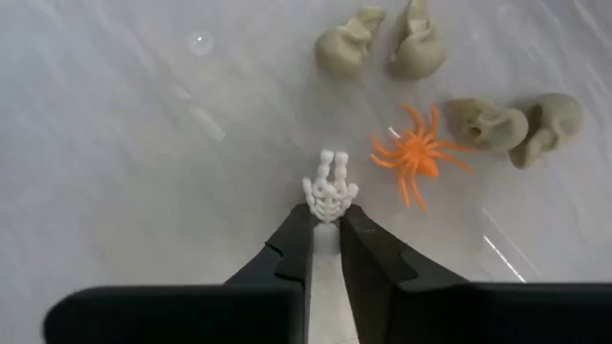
I need the actual distance from the orange spider at (419, 157) to pixel (175, 169), not the on-screen one.
3.3 inches
I need the actual distance from pixel (370, 221) to pixel (185, 237), not the on-screen one.
2.6 inches
I need the actual distance from pixel (211, 198) to pixel (295, 183), not the on-screen one.
1.2 inches
I need the actual distance from pixel (30, 31) to pixel (80, 277), not the on-screen one.
3.5 inches
distance from camera to pixel (30, 31)?
4.0 inches
Camera distance of the orange spider at (419, 157)?
4.1 inches
